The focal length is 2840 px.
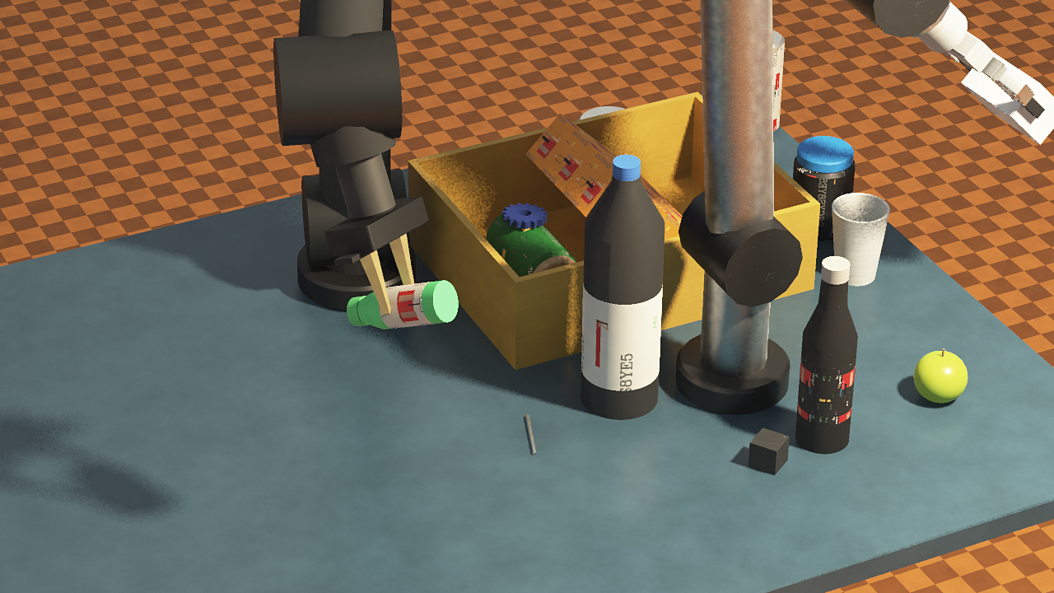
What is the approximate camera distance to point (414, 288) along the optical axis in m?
2.855

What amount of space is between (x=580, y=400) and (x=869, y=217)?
46.2cm

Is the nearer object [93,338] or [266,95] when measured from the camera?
[93,338]

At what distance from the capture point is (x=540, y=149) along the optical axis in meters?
3.458

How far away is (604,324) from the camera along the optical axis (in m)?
3.133

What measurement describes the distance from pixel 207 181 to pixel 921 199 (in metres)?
1.237

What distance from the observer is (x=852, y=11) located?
17.997 feet

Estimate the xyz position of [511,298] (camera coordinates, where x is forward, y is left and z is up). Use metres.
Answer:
(3.236, 0.017, -0.002)

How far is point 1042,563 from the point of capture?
13.339 feet

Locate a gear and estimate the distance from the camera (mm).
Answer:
(524, 216), 3402 mm

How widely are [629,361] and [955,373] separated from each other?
1.218 ft

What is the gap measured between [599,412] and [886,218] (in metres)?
0.453

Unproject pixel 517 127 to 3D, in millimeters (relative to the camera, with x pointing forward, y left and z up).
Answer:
(5102, 17, 304)

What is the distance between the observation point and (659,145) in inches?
141.41

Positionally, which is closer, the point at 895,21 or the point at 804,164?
the point at 895,21

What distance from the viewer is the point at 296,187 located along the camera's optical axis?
492.1cm

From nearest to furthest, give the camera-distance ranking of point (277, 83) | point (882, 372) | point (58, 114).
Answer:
point (277, 83)
point (882, 372)
point (58, 114)

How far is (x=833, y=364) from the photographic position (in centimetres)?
308.1
